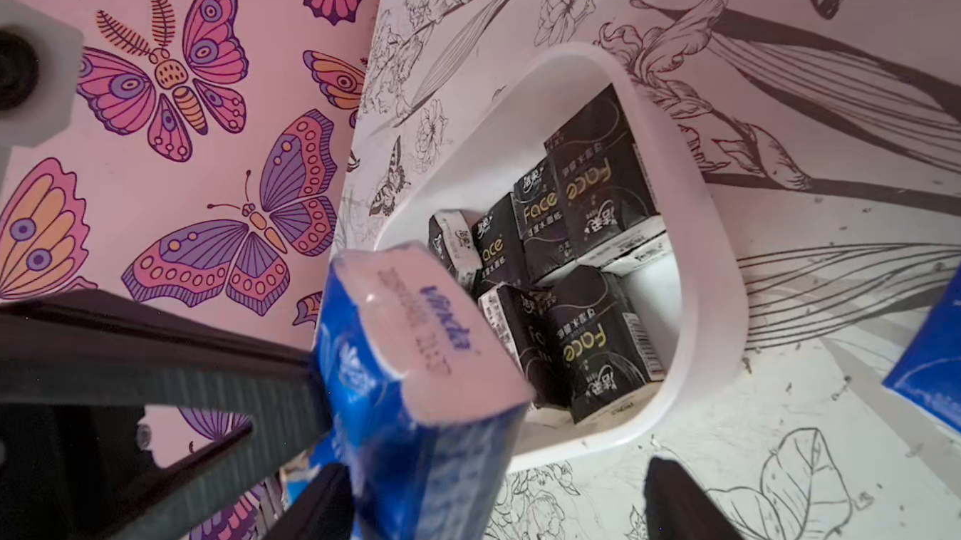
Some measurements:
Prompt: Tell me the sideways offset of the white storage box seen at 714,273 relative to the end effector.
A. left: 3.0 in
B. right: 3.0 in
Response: B. right: 3.0 in

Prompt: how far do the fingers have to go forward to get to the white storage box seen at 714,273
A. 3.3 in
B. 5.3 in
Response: A. 3.3 in

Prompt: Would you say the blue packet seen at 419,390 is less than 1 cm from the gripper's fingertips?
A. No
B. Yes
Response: A. No

